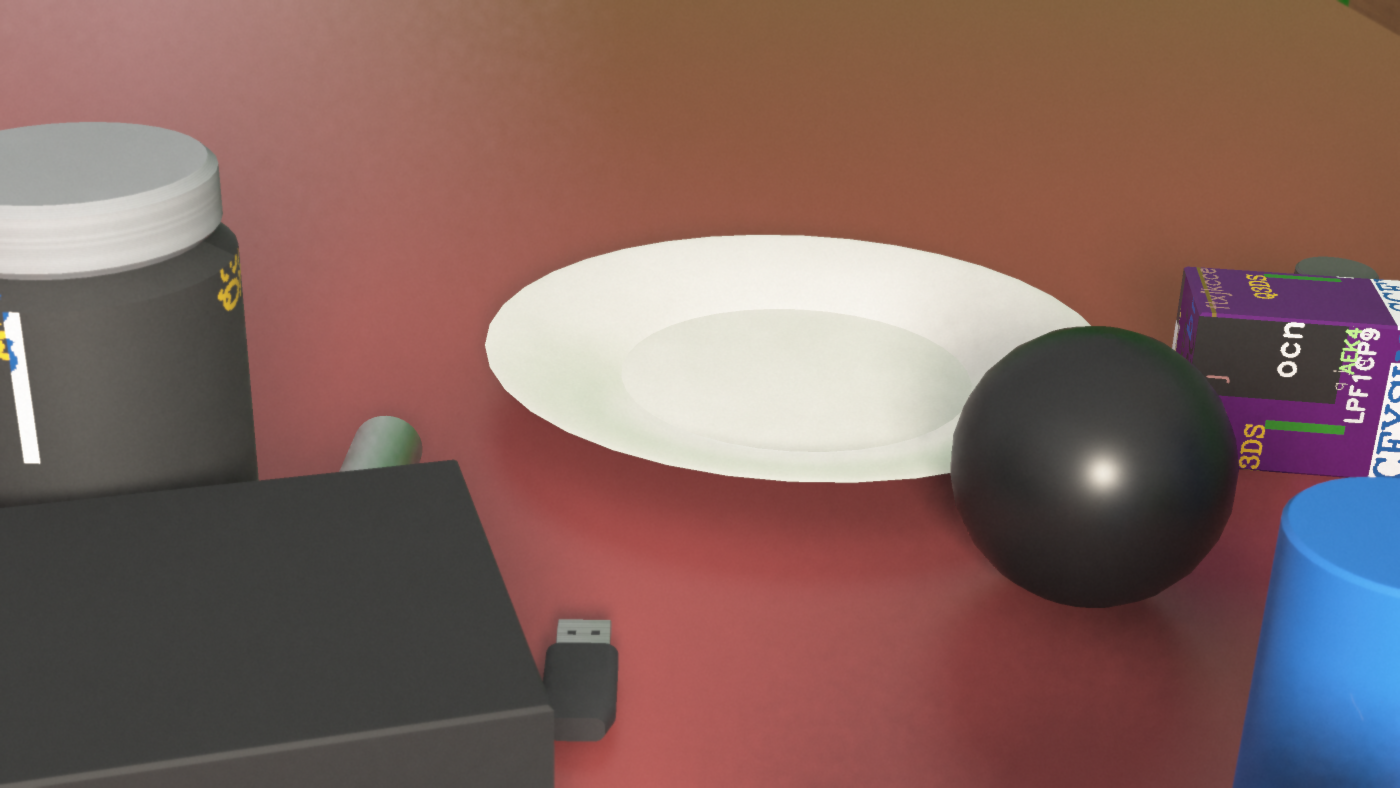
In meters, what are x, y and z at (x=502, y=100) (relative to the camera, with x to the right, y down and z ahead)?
(-0.090, -0.134, 0.822)

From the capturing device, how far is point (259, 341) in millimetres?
563

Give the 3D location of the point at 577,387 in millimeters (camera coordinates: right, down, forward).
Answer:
(-35, -2, 512)

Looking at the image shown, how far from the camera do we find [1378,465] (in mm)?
493

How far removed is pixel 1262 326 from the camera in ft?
1.58

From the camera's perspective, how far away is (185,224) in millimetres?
360

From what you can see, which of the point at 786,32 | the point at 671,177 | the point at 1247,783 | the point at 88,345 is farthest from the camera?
the point at 786,32

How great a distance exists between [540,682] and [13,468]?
13.2cm

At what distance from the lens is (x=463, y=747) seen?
289 mm

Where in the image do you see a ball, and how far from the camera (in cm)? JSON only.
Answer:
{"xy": [1094, 466], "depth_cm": 39.2}

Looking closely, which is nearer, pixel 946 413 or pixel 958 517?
pixel 958 517

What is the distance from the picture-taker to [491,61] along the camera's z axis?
0.89 m

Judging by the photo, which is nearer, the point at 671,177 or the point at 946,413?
the point at 946,413

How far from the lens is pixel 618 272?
1.932ft

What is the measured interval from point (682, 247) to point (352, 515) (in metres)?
0.28

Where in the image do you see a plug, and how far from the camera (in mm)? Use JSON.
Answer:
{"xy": [582, 680], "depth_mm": 383}

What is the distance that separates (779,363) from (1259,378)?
141 millimetres

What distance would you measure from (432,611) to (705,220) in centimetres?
37.9

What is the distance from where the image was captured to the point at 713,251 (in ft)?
1.99
